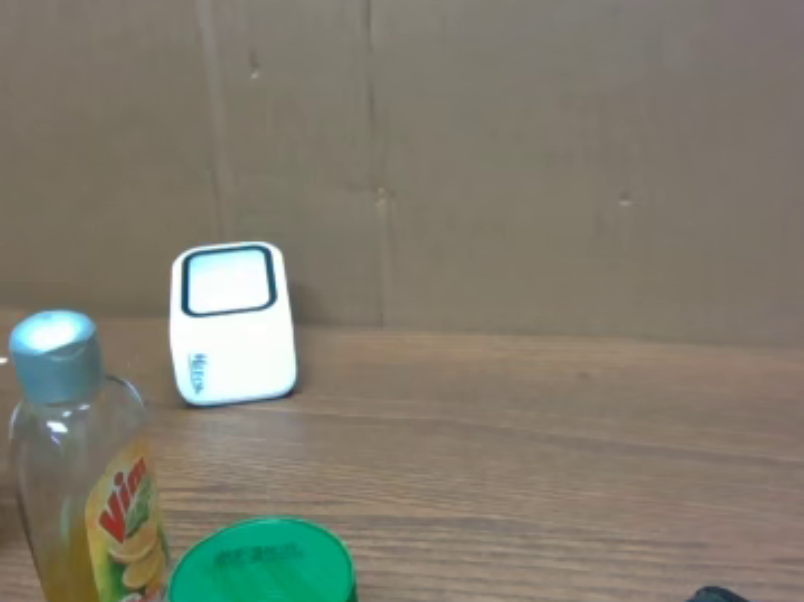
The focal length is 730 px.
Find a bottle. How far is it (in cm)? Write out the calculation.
Pixel: (81, 466)
Edges: (20, 514), (154, 491)
Size in the image = √((154 - 20)² + (514 - 491)²) = 136 px
Real size ≈ 5.1 cm
Depth = focal length · real size / size in the image = 730 · 5.1 / 136 = 27.4 cm
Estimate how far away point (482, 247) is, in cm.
60.0
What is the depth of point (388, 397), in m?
0.537
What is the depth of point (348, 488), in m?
0.437
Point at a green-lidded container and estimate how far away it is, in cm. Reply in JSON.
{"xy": [265, 580], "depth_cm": 25.1}
